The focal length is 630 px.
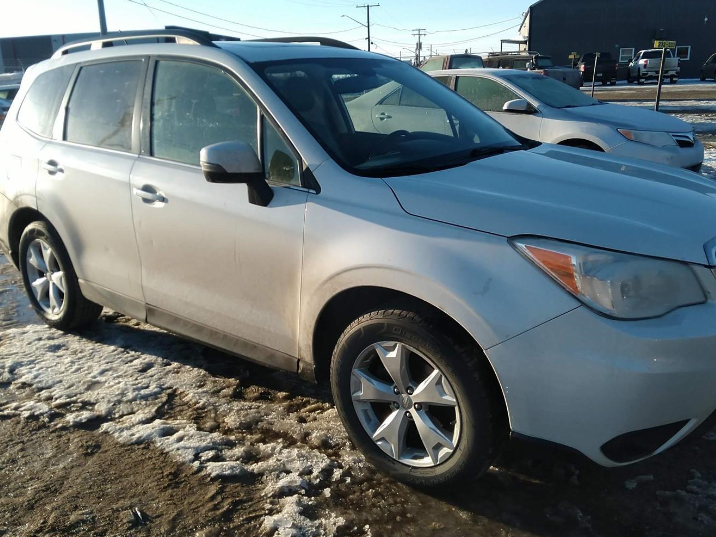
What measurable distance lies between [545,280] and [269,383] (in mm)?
1947

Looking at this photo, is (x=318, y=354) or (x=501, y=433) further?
(x=318, y=354)

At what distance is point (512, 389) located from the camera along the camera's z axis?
7.39 feet

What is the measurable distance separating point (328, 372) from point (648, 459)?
1389 mm

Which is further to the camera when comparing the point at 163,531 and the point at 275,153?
the point at 275,153

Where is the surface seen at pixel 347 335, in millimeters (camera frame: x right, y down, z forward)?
(-44, 275, 2600)

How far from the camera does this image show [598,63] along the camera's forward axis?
36.7 meters

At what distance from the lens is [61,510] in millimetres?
2581

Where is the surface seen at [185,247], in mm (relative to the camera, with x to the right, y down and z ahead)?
(-872, -106, 3180)

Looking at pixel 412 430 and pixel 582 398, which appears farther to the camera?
pixel 412 430

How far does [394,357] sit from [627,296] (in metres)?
0.88

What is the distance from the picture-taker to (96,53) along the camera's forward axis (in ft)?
12.8

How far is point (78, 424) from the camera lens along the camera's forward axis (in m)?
3.20

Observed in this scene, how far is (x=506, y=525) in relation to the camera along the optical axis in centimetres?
245

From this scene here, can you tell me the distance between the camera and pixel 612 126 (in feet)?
23.3

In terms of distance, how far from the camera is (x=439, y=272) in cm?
230

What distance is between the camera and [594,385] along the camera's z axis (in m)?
2.13

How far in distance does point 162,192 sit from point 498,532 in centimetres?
223

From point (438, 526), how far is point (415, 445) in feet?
1.06

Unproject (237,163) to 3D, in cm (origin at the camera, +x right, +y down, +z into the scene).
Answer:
(-51, -45, 268)

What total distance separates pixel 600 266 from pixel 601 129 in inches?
216
